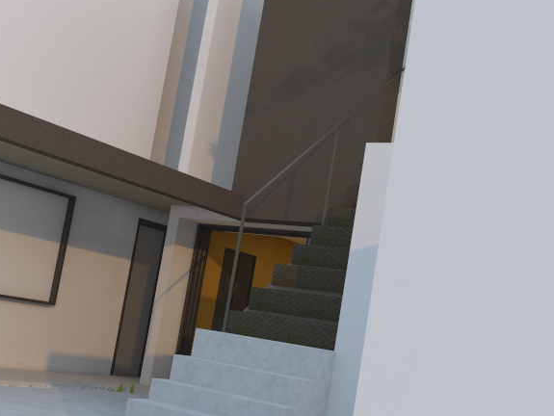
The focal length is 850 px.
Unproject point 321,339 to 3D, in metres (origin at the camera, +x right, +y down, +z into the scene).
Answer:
(0.33, 0.97, 6.23)

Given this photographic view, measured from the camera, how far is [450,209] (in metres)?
1.28

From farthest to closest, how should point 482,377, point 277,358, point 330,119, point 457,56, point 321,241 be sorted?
point 330,119 > point 321,241 > point 277,358 > point 457,56 > point 482,377

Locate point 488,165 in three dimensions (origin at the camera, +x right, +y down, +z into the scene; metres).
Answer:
(0.31, -0.06, 1.26)

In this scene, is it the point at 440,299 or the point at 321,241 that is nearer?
the point at 440,299

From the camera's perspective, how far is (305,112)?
920 cm

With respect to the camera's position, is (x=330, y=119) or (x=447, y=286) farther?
(x=330, y=119)

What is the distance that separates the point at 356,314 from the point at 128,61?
591 cm

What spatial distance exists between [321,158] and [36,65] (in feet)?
11.0

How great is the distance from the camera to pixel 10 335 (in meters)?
9.38

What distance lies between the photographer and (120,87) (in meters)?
10.6

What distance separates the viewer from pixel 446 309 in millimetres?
1249

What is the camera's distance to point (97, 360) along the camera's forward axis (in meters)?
10.5

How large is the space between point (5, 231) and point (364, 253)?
4844mm

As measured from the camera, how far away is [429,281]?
1.27 meters

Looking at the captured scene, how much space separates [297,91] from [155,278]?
3488mm

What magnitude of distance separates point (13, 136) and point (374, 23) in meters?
3.97

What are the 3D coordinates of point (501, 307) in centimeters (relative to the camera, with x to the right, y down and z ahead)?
(32, 14, 120)

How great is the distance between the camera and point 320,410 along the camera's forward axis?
5.80m

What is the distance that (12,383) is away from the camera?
8.11m

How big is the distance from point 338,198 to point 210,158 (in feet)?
8.38

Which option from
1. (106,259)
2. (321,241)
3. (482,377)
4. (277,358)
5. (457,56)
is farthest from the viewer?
(106,259)
